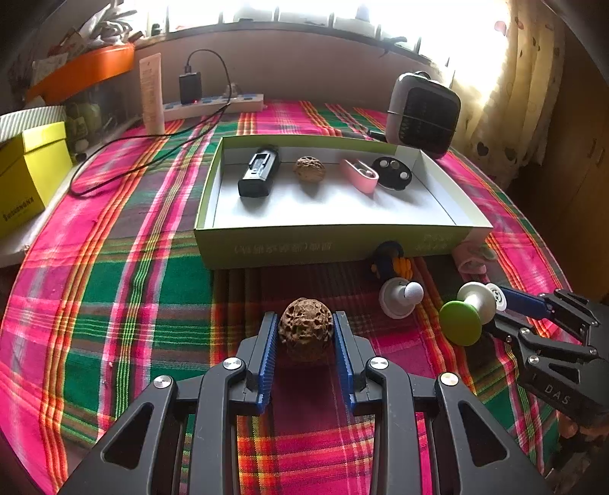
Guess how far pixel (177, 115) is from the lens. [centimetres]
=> 34.8 cm
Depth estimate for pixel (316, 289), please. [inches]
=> 5.8 in
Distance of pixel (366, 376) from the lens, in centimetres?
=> 7.4 cm
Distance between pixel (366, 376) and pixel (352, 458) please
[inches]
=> 2.3 in
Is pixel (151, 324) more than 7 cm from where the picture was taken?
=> yes
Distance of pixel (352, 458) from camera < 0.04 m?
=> no
